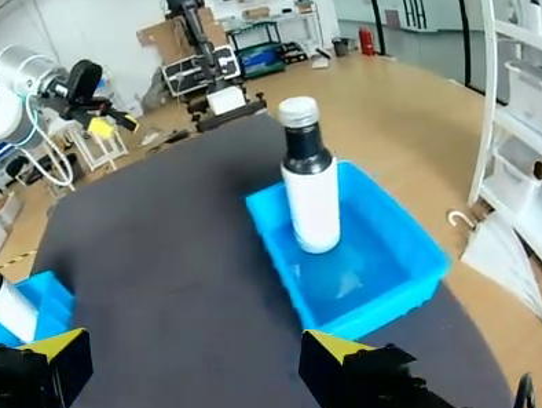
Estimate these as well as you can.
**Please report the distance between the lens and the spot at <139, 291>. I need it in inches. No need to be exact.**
Roughly 16 inches.

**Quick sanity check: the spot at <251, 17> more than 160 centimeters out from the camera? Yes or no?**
yes

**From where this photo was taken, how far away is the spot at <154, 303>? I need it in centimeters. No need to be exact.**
That's 37 centimeters.

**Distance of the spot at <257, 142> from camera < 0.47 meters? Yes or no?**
no

